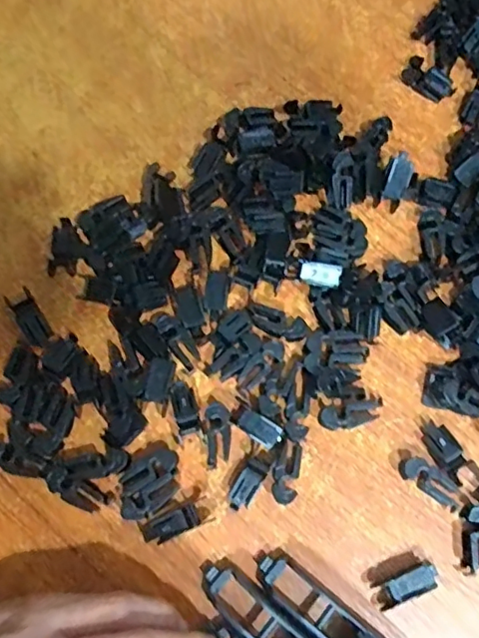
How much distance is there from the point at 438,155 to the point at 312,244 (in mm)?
90

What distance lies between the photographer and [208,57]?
325 mm

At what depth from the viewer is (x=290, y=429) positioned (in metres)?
0.246

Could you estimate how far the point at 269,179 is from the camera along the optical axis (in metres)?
0.277

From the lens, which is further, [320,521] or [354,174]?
[354,174]

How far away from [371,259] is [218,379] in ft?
0.329

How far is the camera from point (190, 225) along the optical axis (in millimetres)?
278

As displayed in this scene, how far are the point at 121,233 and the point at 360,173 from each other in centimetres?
12.1

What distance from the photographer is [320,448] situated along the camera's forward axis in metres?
0.253

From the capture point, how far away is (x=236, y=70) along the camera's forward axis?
12.65 inches

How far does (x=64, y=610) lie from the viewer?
195mm

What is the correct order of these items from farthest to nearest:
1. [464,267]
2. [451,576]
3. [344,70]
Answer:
[344,70], [464,267], [451,576]

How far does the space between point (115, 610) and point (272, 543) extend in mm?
75

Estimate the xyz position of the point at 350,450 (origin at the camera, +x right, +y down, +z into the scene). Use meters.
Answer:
(0.052, 0.061, 0.252)

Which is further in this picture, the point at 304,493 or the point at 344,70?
the point at 344,70

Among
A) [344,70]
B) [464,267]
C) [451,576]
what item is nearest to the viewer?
[451,576]

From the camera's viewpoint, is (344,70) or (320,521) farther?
(344,70)

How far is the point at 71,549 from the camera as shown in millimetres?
240

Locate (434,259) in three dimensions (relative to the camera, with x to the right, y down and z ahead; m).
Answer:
(0.099, -0.030, 0.280)

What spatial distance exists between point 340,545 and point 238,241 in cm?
15.3

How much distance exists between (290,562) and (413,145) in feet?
0.732

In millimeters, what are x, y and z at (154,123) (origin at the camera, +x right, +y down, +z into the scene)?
(-45, -104, 310)

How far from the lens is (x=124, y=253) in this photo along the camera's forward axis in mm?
274
